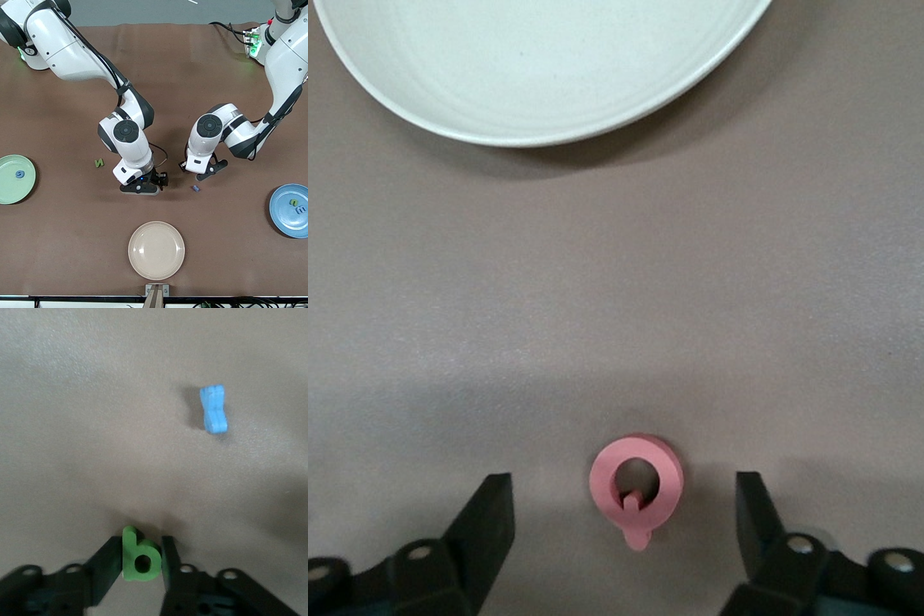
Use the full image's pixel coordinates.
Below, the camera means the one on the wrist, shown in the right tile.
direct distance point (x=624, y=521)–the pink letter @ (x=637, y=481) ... 1.5 centimetres
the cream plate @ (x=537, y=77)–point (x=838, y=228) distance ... 13.2 centimetres
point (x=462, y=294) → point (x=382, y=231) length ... 4.8 centimetres
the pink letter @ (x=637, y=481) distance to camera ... 18.3 centimetres
